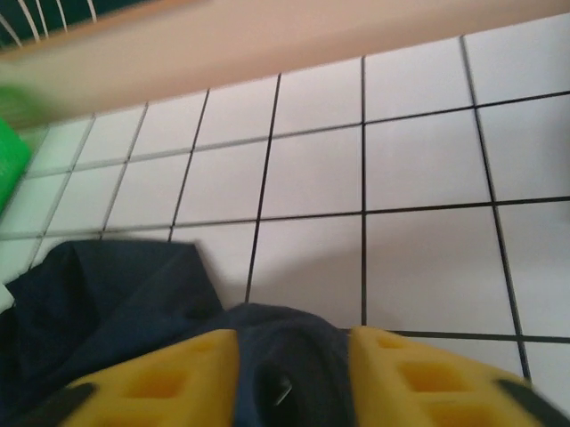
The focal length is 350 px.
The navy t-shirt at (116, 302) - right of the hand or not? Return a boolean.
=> false
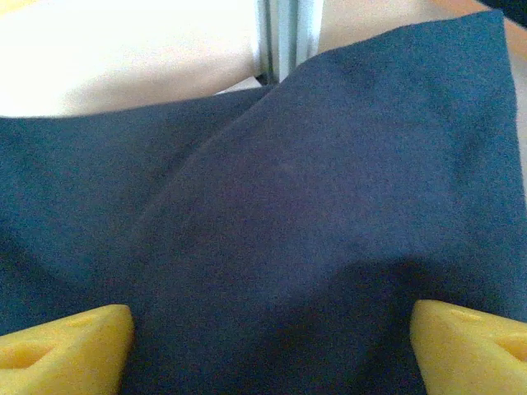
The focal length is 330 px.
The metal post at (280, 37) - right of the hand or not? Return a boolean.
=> true
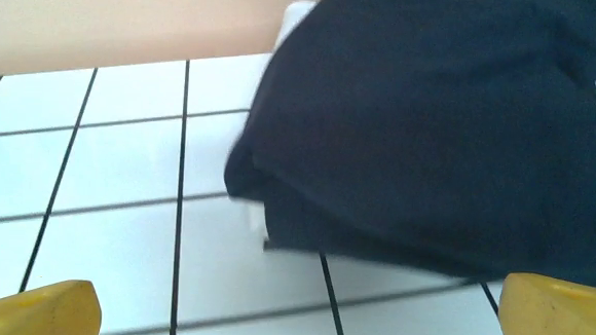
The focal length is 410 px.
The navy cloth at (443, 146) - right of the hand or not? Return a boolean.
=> true
